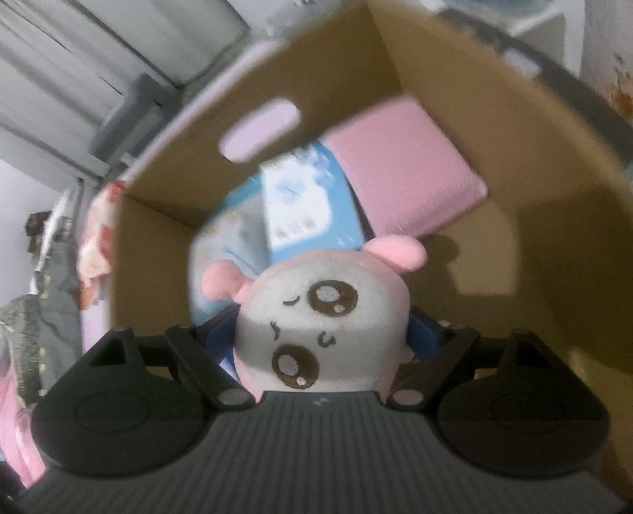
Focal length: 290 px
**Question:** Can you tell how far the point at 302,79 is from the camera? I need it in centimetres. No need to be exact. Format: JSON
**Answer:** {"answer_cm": 21}

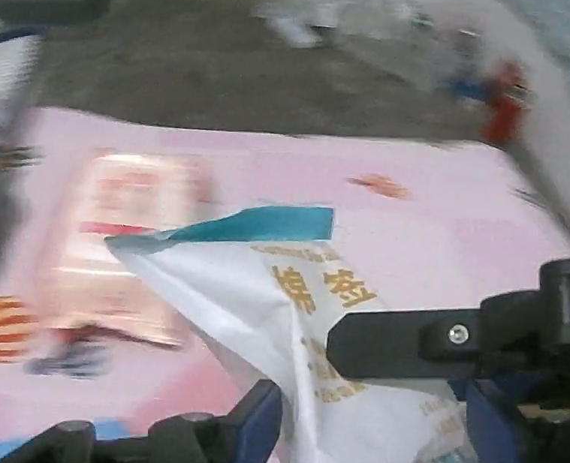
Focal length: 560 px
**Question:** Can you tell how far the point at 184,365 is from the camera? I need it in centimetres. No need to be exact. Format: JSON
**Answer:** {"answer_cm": 42}

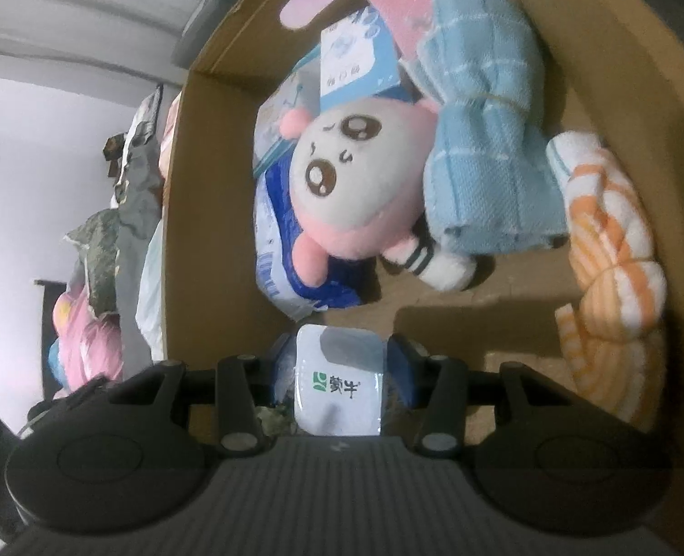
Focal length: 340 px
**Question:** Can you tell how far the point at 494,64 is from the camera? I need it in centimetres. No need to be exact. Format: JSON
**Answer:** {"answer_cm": 13}

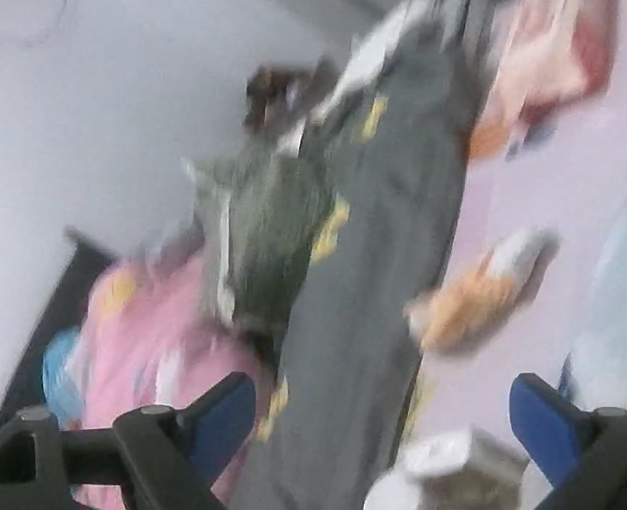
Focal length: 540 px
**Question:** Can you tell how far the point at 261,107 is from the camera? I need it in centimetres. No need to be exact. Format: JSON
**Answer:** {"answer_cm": 330}

